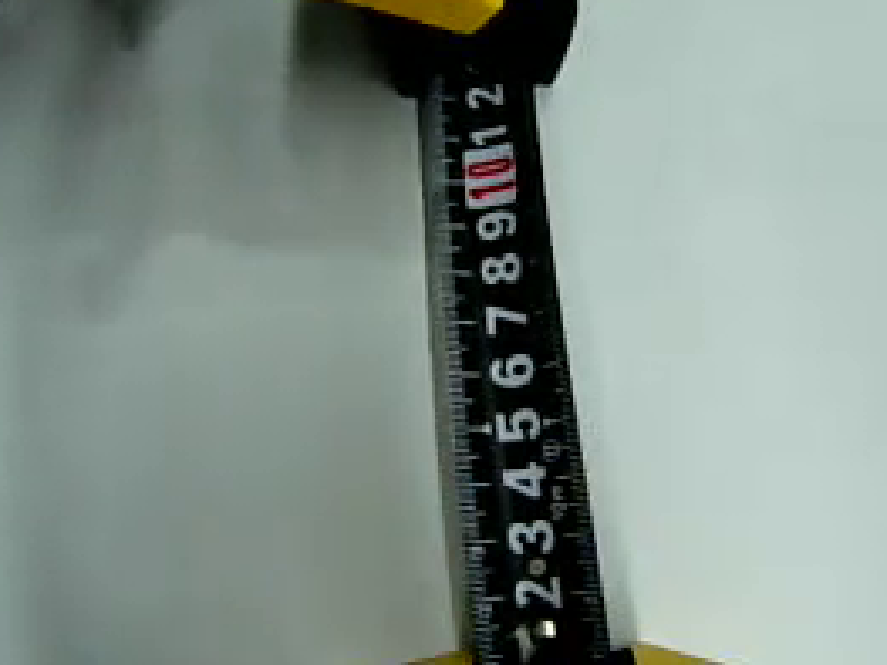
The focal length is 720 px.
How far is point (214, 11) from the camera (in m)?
0.169
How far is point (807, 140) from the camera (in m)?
0.160
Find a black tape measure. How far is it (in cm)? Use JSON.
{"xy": [510, 430], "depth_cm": 11.7}
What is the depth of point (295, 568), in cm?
13.0
